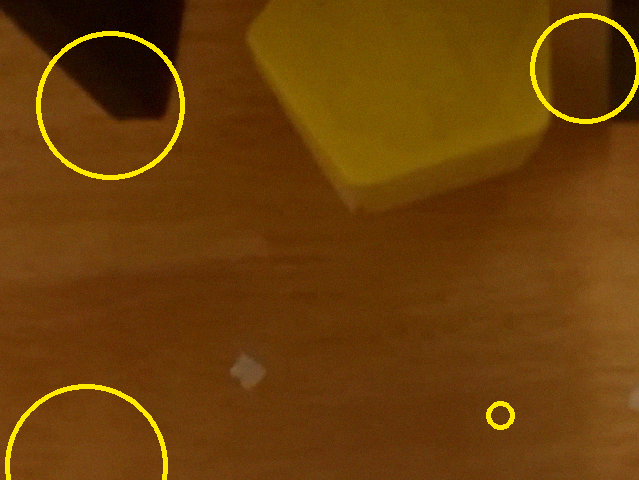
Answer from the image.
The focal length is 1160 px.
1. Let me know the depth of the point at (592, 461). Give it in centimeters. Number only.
18.5
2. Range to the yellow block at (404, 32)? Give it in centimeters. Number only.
16.8
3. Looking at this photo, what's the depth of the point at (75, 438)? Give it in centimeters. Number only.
19.3
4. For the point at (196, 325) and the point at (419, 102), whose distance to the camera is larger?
point at (196, 325)
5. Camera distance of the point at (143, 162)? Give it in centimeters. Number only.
19.5
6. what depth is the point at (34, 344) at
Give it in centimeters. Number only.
19.4
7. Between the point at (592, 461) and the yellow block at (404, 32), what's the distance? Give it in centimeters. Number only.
7.5
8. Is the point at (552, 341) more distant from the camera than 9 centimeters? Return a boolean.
true
